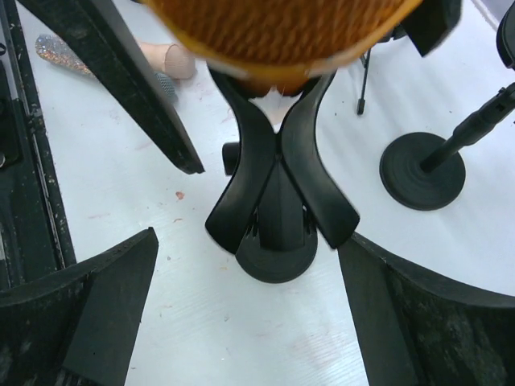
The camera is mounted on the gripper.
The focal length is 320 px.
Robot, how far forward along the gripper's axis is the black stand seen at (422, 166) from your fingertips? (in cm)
~21.1 centimetres
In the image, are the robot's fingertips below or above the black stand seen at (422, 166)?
below
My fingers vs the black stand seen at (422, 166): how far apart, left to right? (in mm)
right by 222 millimetres
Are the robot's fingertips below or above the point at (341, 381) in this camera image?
above
